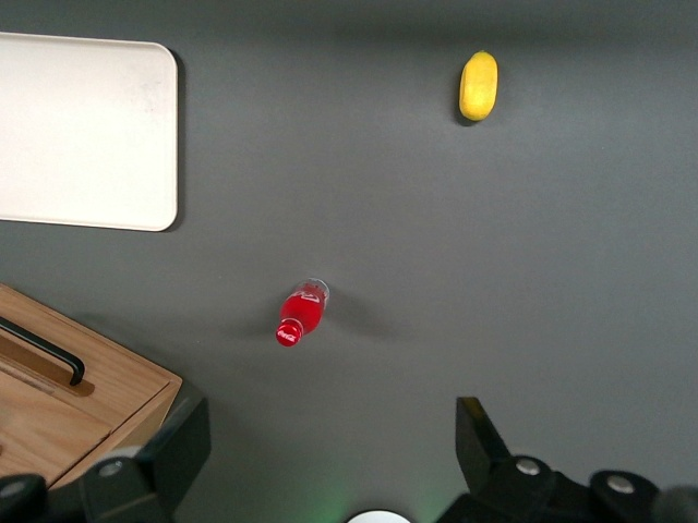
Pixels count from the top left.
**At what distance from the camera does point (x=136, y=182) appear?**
0.637 m

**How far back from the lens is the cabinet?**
0.566 m

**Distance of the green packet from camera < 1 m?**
not found

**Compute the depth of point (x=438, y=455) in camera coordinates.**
0.700 m

